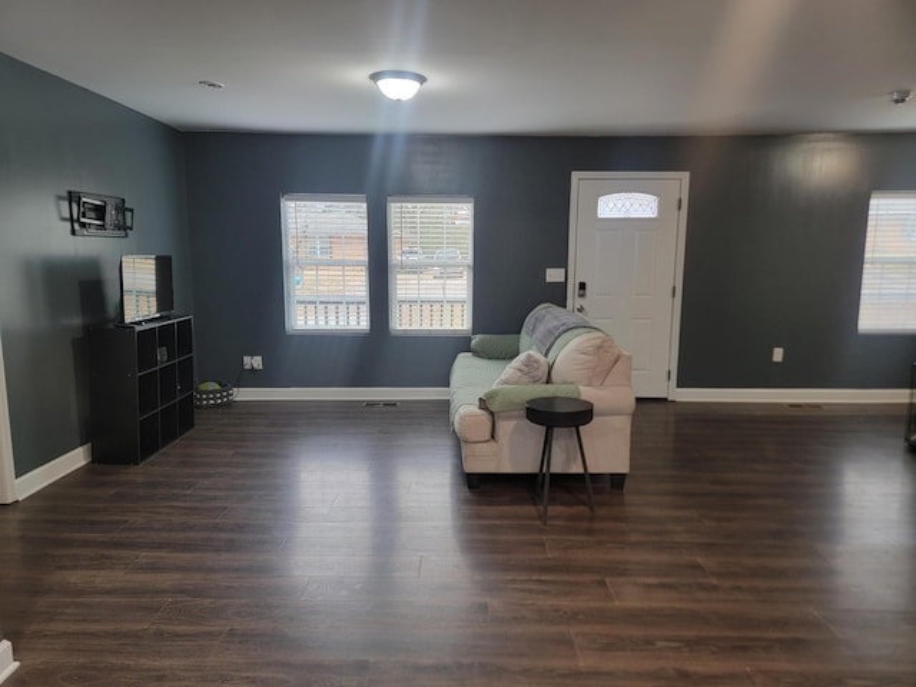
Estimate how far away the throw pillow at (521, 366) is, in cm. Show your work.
Endpoints: (495, 381), (547, 378)
Physical size ≈ 31.3 cm
Apparent size = sqrt((547 - 495)^2 + (381 - 378)^2) = 52 px
Focal length ≈ 580 px
Distance = focal length * physical size / apparent size = 580 * 31.3 / 52 = 349.1 cm
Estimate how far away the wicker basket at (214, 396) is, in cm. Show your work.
Endpoints: (194, 395), (234, 395)
Physical size ≈ 36.2 cm
Apparent size = 234 - 194 = 40 px
Distance = focal length * physical size / apparent size = 580 * 36.2 / 40 = 524.9 cm
